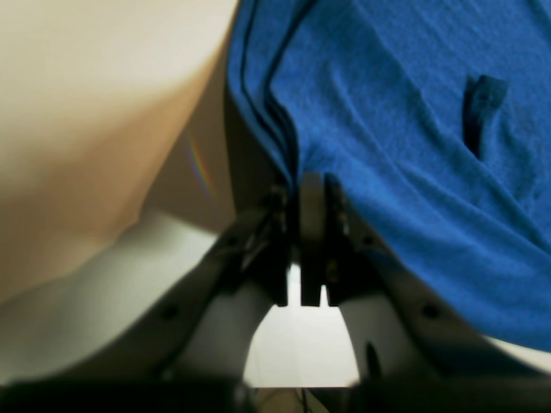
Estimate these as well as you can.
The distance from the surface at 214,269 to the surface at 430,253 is 0.154 metres.
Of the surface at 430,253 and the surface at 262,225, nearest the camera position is the surface at 262,225.
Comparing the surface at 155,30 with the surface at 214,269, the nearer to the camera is the surface at 214,269.
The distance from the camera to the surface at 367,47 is 0.170 metres.
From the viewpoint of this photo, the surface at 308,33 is 0.159 metres away.
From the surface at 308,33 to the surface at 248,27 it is 0.030 metres.
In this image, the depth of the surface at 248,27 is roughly 0.154 metres.
